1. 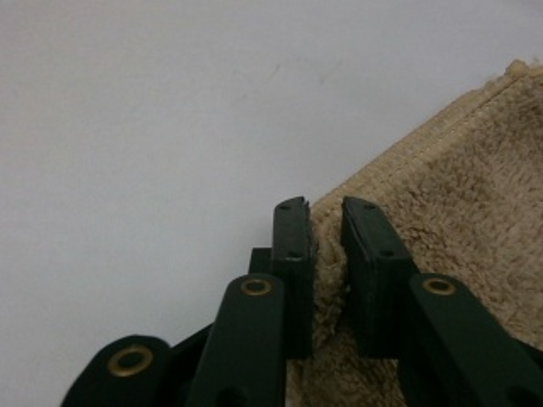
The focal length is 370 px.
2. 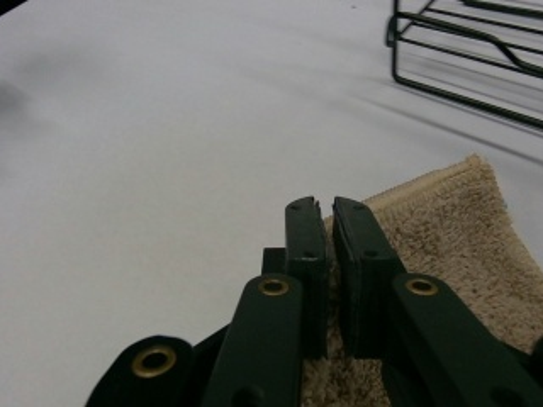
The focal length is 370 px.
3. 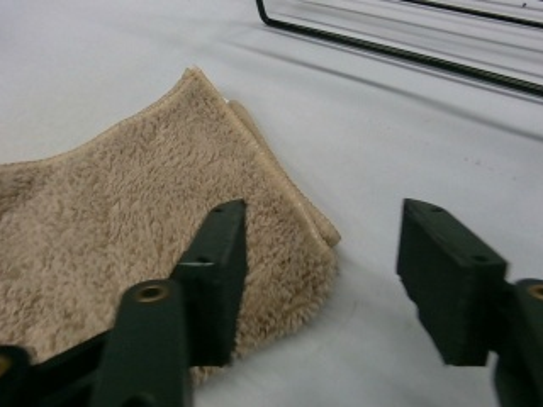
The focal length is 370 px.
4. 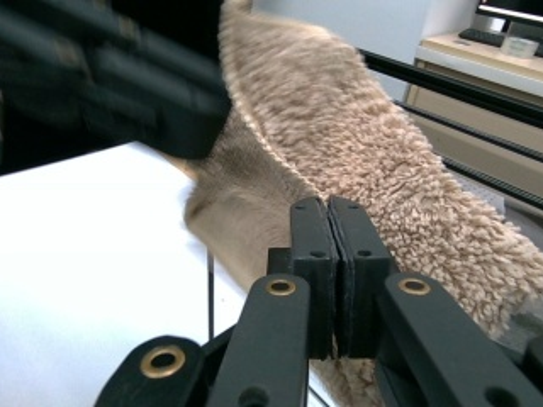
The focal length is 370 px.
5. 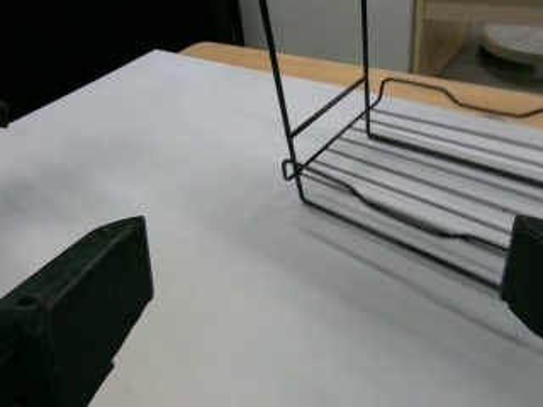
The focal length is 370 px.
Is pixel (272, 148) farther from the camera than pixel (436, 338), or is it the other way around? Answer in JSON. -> {"estimate": "pixel (272, 148)"}
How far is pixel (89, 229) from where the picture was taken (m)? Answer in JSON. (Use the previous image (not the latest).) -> {"estimate_m": 0.488}
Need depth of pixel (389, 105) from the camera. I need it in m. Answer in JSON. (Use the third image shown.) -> {"estimate_m": 0.179}
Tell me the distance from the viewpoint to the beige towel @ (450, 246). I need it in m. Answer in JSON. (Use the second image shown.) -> {"estimate_m": 0.165}
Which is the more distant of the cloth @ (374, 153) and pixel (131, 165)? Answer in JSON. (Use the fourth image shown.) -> {"estimate": "pixel (131, 165)"}
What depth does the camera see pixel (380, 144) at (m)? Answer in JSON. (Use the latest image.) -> {"estimate_m": 0.345}
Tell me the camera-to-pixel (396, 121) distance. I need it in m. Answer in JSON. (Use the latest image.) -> {"estimate_m": 0.369}
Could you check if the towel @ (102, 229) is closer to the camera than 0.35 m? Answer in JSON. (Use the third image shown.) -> {"estimate": true}
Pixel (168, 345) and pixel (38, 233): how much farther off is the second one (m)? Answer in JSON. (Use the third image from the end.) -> {"estimate_m": 0.100}
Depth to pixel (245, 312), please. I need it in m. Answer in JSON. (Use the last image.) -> {"estimate_m": 0.243}
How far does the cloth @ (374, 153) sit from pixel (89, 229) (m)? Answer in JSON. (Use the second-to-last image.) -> {"estimate_m": 0.443}
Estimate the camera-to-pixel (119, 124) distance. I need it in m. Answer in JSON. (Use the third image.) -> {"estimate_m": 0.183}
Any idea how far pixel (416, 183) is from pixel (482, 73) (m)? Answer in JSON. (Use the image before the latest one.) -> {"estimate_m": 1.198}
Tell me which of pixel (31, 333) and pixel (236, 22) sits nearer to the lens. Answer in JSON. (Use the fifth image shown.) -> {"estimate": "pixel (31, 333)"}
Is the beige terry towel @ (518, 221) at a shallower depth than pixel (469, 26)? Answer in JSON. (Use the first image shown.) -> {"estimate": true}
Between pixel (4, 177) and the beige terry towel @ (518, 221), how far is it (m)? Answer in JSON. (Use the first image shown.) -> {"estimate_m": 0.168}
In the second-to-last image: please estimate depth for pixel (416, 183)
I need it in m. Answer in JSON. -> {"estimate_m": 0.131}
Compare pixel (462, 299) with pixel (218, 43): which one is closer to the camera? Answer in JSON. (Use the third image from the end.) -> {"estimate": "pixel (462, 299)"}
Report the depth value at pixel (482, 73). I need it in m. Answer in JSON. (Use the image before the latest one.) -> {"estimate_m": 1.093}
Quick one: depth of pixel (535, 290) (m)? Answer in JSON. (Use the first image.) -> {"estimate_m": 0.094}
